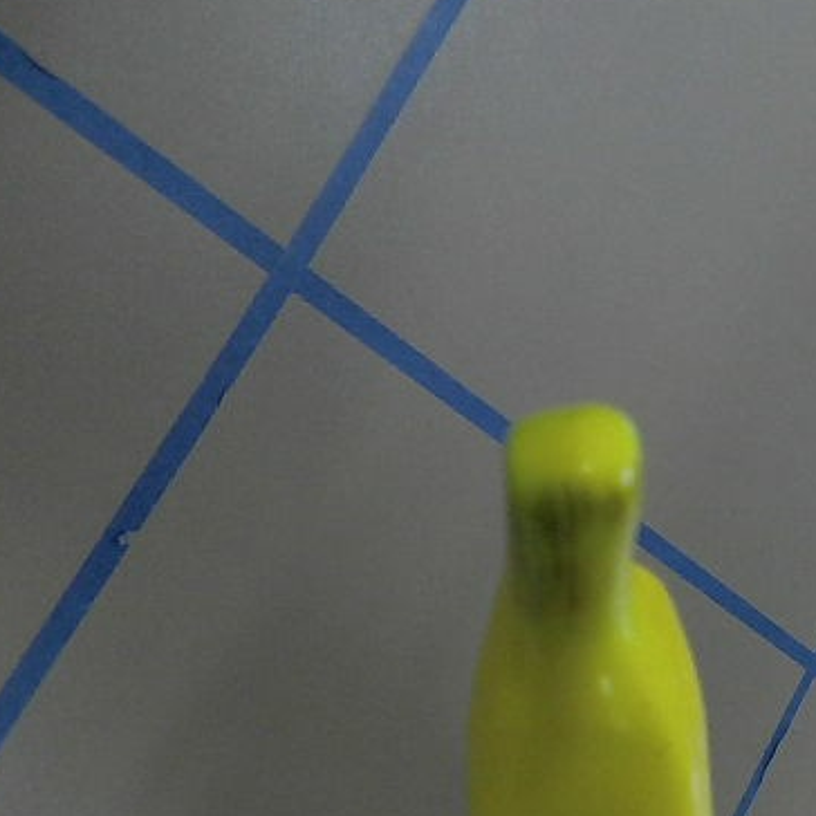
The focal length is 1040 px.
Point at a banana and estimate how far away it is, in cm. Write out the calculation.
Location: (588, 781)
Opposite edges: (476, 687), (698, 687)
Size in the image = 698 - 476 = 222 px
Physical size ≈ 3.2 cm
Depth = focal length × physical size / size in the image = 1040 × 3.2 / 222 = 15.0 cm
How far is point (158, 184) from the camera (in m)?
0.322
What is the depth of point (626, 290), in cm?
44.8
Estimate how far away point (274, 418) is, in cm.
36.2
